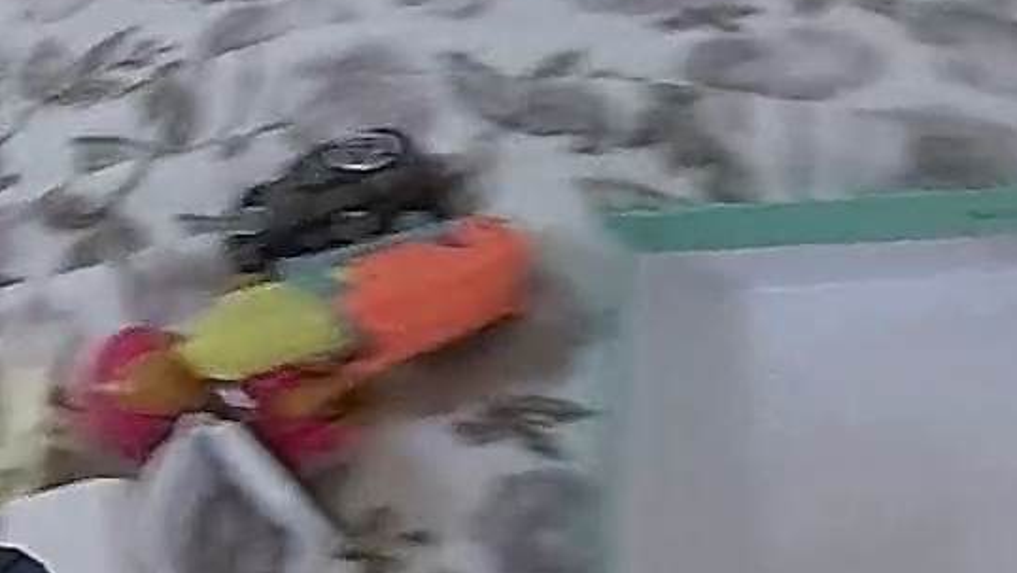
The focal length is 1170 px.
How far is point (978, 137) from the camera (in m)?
0.359
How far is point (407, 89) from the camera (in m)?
0.420
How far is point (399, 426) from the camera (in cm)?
32.0
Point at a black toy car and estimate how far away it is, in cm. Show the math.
Position in the image: (371, 184)
Edges: (225, 227), (439, 164)
Size in pixels = √((439 − 225)² + (227 − 164)²) = 223 px
Physical size ≈ 7.3 cm
Depth = focal length × physical size / size in pixels = 1170 × 7.3 / 223 = 38.3 cm
